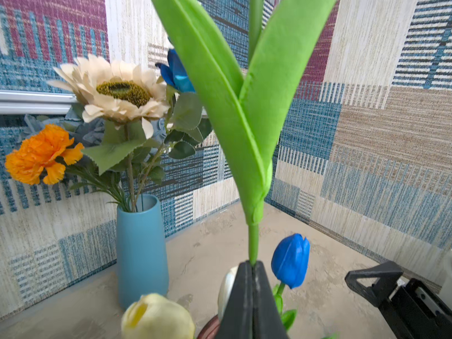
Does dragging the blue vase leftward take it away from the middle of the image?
yes
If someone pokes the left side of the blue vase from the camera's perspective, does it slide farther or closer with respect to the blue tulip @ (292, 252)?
closer
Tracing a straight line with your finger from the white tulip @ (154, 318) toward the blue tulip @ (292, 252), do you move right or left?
right
